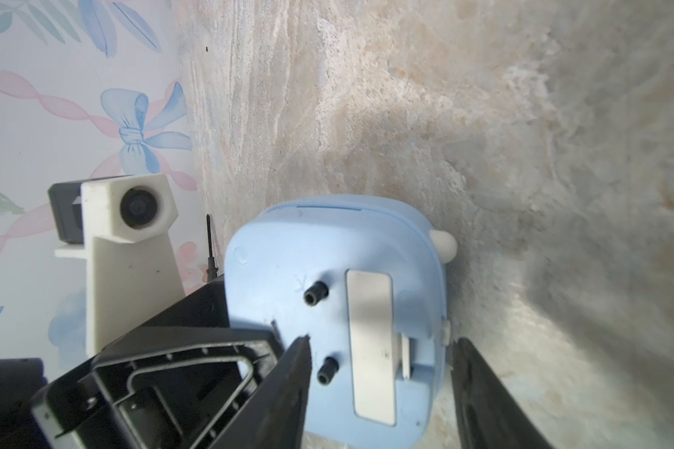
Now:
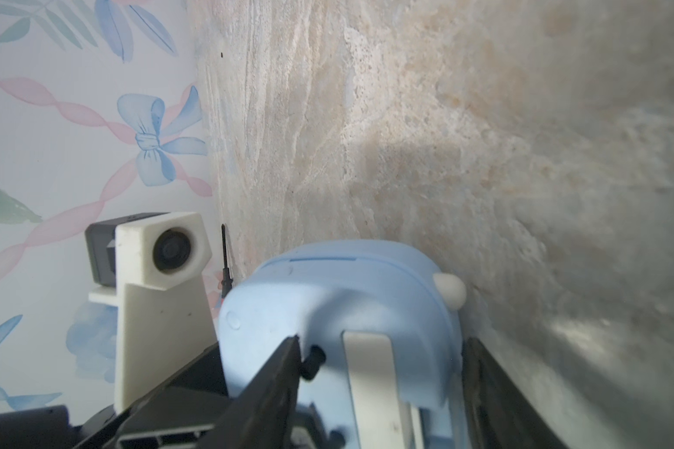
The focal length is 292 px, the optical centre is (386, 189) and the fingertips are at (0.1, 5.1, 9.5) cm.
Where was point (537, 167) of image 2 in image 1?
[457, 117]
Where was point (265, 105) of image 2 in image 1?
[249, 93]
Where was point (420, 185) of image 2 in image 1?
[378, 145]
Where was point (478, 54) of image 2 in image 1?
[416, 35]
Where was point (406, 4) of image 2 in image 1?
out of view
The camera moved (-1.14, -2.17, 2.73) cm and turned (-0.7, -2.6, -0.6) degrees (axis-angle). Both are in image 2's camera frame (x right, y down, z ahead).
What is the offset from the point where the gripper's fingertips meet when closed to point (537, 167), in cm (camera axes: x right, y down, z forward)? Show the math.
Match in image 1: (457, 117)
Lens distortion: small
With the camera's turn undone = (457, 117) rotated by (0.7, 2.6, 0.6) degrees = (472, 113)
Disparity in x = 472 − 537 = -65 px
Pixels from centre = 472 − 386 = 86 px
Depth = (focal length × move right − pixels from centre × move ahead) ÷ disparity = (292 × (-1.14) − 86 × 2.73) ÷ (-65) = (-332.88 − 234.78) ÷ (-65) = -567.66 ÷ (-65) = 8.7 cm
Right of the camera = (x − centre x) × depth ÷ focal length = (537 − 386) × 8.7 ÷ 292 = 4.5 cm
Down from the camera = (y − centre y) × depth ÷ focal length = (167 − 189) × 8.7 ÷ 292 = -0.7 cm
From the fingertips = (right, down, depth) − fingertips = (4.5, -0.7, 8.7) − (0.1, 5.1, 9.5) = (4.4, -5.8, -0.8) cm
Between the fingers? no
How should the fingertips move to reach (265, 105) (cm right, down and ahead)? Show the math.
Match in image 1: (249, 93)
Lens distortion: small
With the camera's turn undone = (249, 93) rotated by (0.7, 2.6, 0.6) degrees = (265, 90)
Disparity in y = 90 − 105 = -15 px
Pixels from centre = 90 − 189 = -99 px
Depth = (focal length × move down − pixels from centre × move ahead) ÷ disparity = (292 × (-2.17) − (-99) × 2.73) ÷ (-15) = (-633.64 − (-270.27)) ÷ (-15) = -363.37 ÷ (-15) = 24.2 cm
Right of the camera ≈ -10.0 cm
Down from the camera ≈ -6.5 cm
From the fingertips = (right, down, depth) − fingertips = (-10.0, -6.5, 24.2) − (0.1, 5.1, 9.5) = (-10.1, -11.6, 14.7) cm
Between the fingers? no
